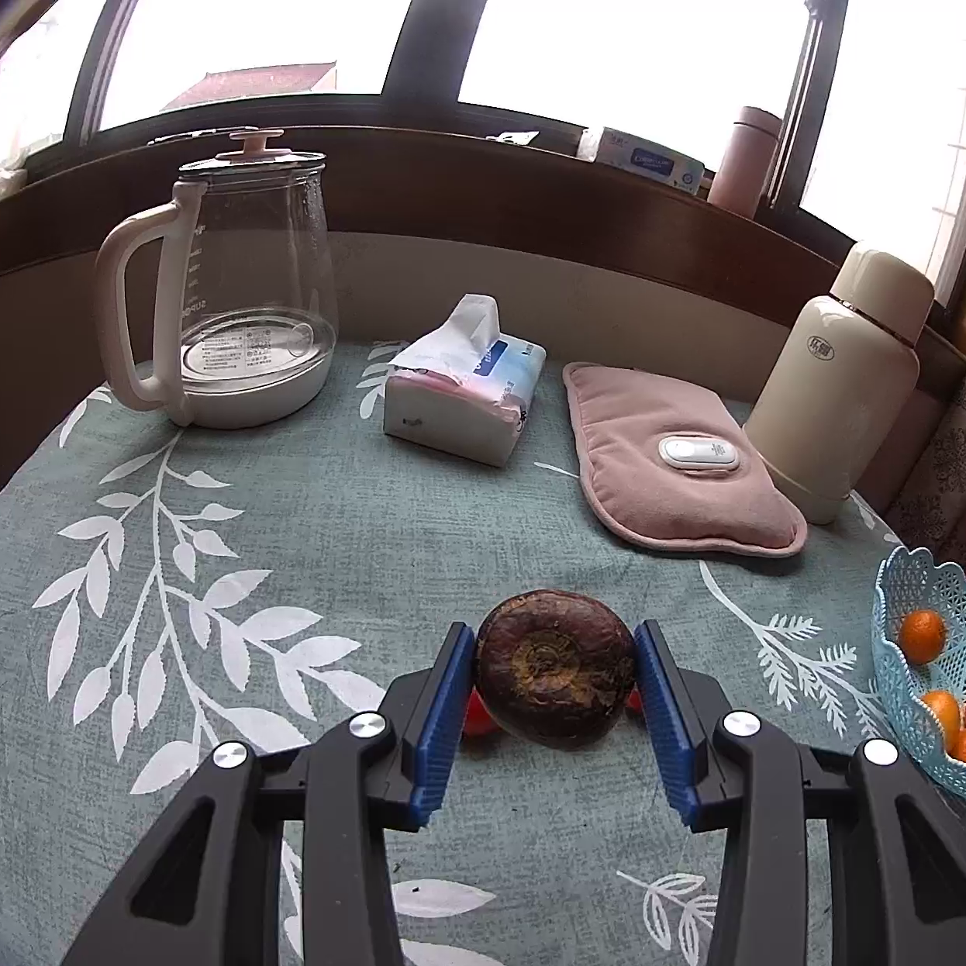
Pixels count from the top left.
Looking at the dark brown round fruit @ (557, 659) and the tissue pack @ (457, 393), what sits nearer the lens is the dark brown round fruit.
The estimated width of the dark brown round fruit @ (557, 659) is 3.8 centimeters.
